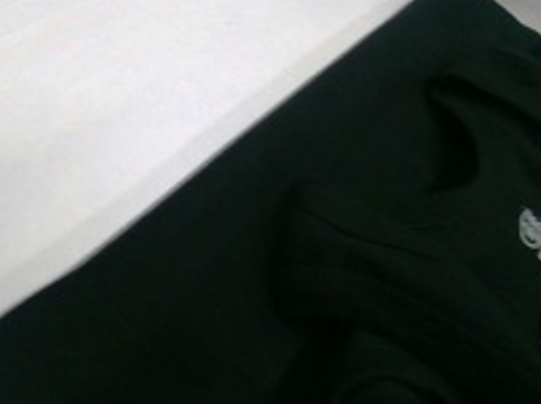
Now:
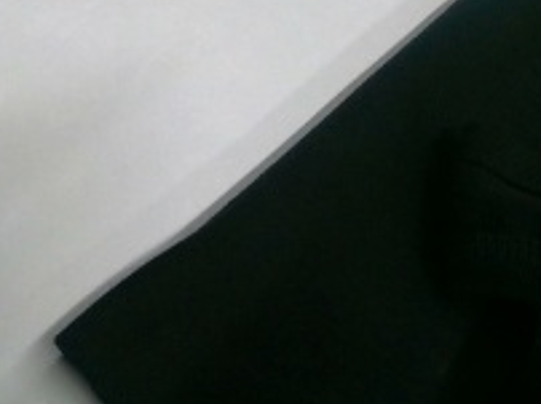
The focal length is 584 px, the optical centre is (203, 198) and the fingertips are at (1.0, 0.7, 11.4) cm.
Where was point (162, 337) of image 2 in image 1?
[50, 357]
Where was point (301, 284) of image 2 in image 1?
[165, 309]
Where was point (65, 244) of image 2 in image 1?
out of view
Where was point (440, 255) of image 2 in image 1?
[278, 283]
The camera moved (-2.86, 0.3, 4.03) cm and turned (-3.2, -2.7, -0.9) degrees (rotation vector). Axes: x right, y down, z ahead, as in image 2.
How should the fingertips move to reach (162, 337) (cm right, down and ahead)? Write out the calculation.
Same point in image 1: (50, 357)
Lens distortion: small
Without the rotation = (50, 357) rotated by (3.2, 2.7, 0.9) degrees = (79, 319)
Parallax in x = 79 - 162 = -83 px
Pixels from centre = 79 - 203 = -124 px
Depth = (focal length · move right - pixels from centre · move ahead) / parallax = (584 · (-2.86) - (-124) · 4.03) / (-83) = (-1670.24 - (-499.72)) / (-83) = -1170.52 / (-83) = 14.1 cm
Right of the camera = (x - centre x) · depth / focal length = (162 - 203) · 14.1 / 584 = -1.0 cm
Down from the camera = (y - centre y) · depth / focal length = (337 - 198) · 14.1 / 584 = 3.4 cm
Offset = (right, down, depth) - fingertips = (-1.0, 3.4, 14.1) - (1.0, 0.7, 11.4) = (-2.0, 2.7, 2.7) cm
Between the fingers? no
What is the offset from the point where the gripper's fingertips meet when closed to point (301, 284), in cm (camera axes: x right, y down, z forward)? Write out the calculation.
Same point in image 1: (165, 309)
Lens distortion: small
Without the rotation = (165, 309) rotated by (3.2, 2.7, 0.9) degrees = (191, 275)
Parallax in x = 191 - 301 = -110 px
Pixels from centre = 191 - 203 = -12 px
Depth = (focal length · move right - pixels from centre · move ahead) / parallax = (584 · (-2.86) - (-12) · 4.03) / (-110) = (-1670.24 - (-48.36)) / (-110) = -1621.88 / (-110) = 14.7 cm
Right of the camera = (x - centre x) · depth / focal length = (301 - 203) · 14.7 / 584 = 2.5 cm
Down from the camera = (y - centre y) · depth / focal length = (284 - 198) · 14.7 / 584 = 2.2 cm
Offset = (right, down, depth) - fingertips = (2.5, 2.2, 14.7) - (1.0, 0.7, 11.4) = (1.5, 1.5, 3.3) cm
Between the fingers? no
